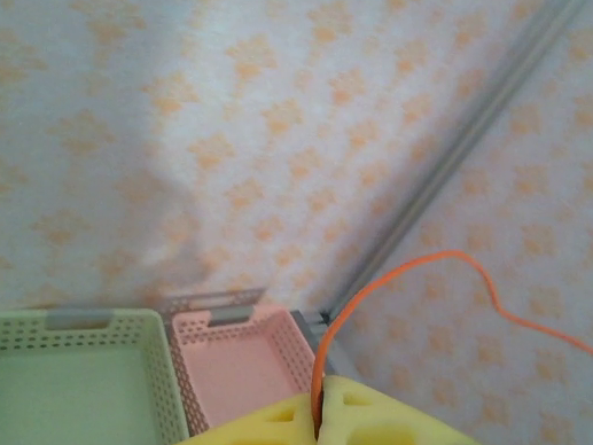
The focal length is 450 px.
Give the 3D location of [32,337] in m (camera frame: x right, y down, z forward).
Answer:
(-0.341, 0.149, 0.587)

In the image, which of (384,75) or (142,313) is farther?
(142,313)

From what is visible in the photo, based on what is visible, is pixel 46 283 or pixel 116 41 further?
pixel 46 283

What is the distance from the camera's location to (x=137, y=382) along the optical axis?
0.64 metres

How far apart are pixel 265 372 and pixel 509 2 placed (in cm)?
66.0

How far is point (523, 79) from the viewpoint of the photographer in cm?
67.1

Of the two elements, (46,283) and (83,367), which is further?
(83,367)

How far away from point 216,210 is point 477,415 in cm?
54.4

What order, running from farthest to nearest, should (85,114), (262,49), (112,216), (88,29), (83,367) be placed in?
1. (83,367)
2. (112,216)
3. (262,49)
4. (85,114)
5. (88,29)

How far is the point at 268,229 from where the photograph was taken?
27.37 inches

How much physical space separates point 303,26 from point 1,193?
1.136 ft

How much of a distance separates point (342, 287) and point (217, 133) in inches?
20.41

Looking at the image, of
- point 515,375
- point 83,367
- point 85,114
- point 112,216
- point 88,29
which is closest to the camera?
point 88,29

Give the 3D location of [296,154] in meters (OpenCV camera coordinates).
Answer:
(0.001, -0.091, 0.608)

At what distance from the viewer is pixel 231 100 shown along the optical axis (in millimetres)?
500

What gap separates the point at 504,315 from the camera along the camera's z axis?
0.70 metres

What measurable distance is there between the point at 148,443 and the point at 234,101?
0.45m

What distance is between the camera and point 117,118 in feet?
1.49

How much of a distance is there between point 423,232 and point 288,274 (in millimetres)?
259

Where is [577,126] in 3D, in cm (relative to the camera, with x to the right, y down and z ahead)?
(39.5, -13.5, 62.0)

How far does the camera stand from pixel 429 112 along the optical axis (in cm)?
67.6

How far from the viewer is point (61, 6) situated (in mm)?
365

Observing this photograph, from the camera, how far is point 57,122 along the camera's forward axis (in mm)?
428
